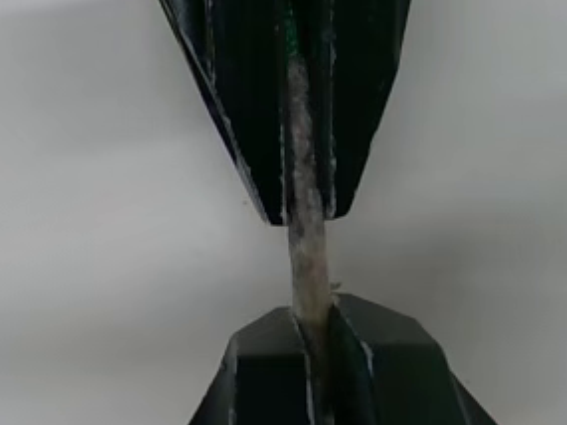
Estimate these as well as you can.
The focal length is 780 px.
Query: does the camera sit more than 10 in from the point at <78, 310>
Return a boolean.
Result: false
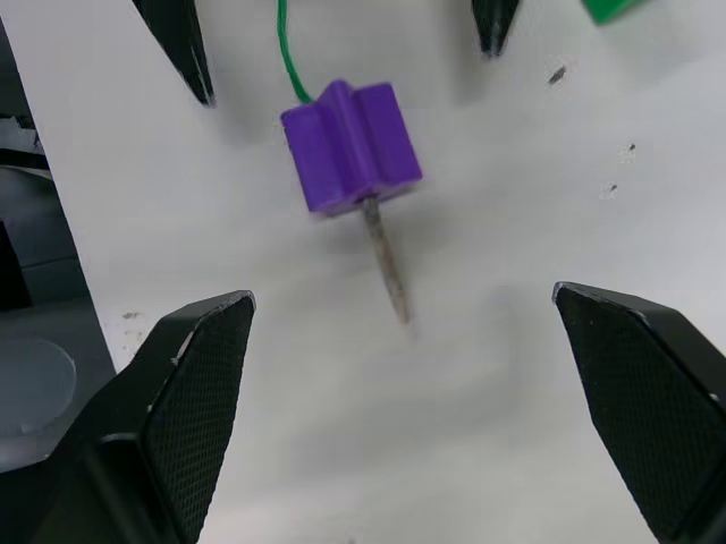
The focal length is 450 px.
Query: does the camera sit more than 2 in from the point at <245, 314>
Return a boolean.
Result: true
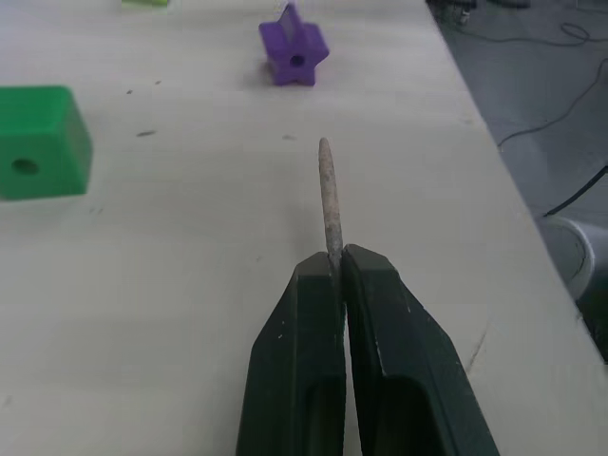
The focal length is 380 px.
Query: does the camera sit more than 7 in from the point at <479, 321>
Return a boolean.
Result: false
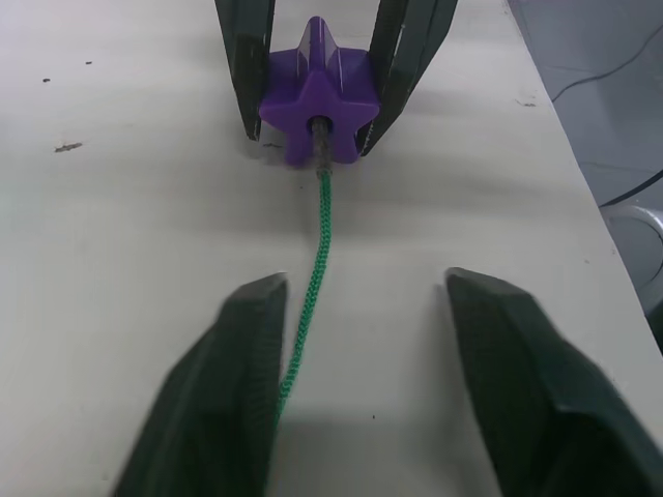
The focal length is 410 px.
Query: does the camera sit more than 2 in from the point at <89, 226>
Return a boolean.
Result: true
